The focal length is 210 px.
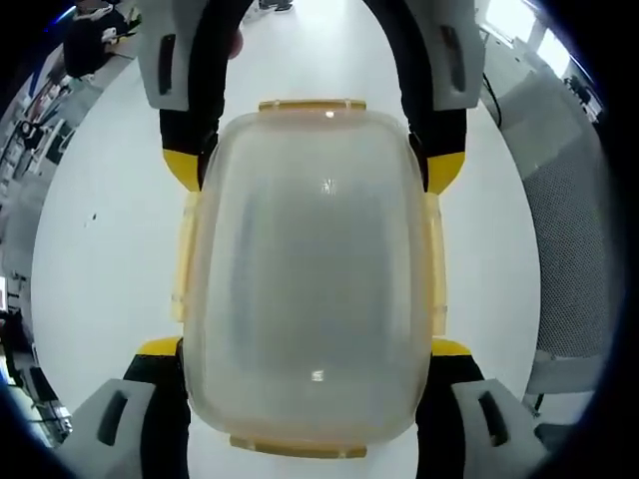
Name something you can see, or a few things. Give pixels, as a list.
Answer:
- yellow latches (183, 261)
- clear food container (310, 289)

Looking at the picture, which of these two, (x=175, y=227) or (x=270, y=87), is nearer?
(x=175, y=227)

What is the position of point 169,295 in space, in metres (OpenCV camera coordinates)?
(-0.125, 0.047, 0.149)

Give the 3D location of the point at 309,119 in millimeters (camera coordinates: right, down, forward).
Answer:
(-3, -96, 146)

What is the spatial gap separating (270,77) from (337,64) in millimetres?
95

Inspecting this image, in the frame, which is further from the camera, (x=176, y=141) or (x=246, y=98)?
(x=246, y=98)

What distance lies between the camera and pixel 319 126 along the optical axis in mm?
145

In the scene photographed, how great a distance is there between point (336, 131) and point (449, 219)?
11.8 centimetres

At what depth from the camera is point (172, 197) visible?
17.3cm

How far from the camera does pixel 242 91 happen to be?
20.6 cm

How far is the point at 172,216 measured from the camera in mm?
168

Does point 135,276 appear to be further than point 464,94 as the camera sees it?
Yes

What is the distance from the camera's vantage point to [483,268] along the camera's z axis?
0.458 ft

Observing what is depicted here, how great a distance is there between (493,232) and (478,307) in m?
0.07

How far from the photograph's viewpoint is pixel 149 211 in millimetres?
172

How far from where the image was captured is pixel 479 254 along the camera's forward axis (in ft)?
0.47

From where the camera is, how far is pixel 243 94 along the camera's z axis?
204mm
